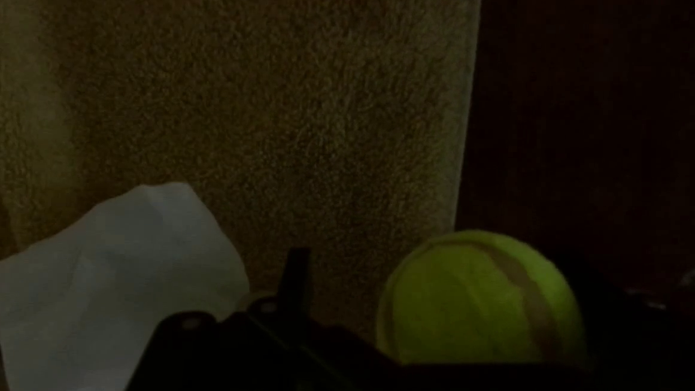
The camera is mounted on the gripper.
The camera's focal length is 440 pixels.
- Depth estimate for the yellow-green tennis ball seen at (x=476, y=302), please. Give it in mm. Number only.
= 120
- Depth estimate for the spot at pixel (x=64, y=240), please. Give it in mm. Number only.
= 162
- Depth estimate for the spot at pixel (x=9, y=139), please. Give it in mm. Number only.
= 171
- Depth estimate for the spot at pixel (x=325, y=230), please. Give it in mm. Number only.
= 162
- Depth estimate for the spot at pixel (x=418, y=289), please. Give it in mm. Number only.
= 132
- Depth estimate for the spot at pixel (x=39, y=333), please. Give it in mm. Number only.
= 153
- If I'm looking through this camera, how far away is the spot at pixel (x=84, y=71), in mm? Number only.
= 171
